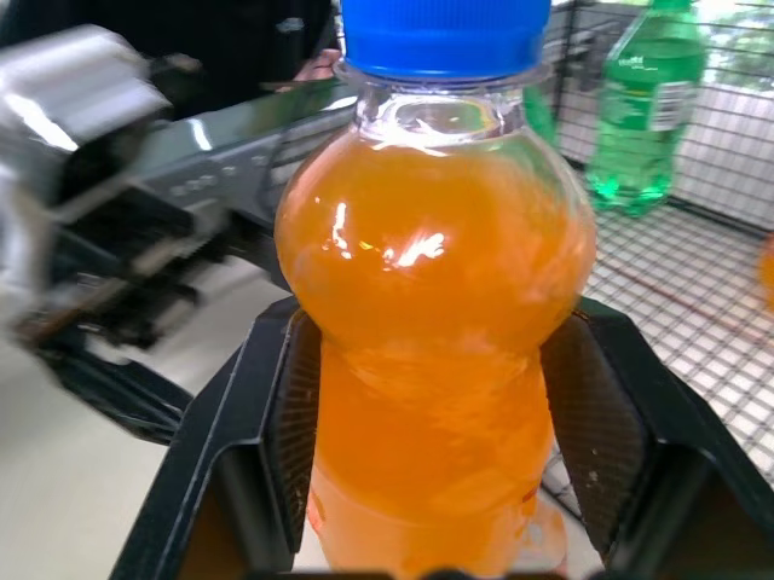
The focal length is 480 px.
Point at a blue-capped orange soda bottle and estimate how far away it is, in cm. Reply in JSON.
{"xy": [429, 328], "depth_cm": 7.1}
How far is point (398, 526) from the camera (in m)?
0.100
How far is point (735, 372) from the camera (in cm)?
26.5
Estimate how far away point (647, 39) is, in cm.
31.2
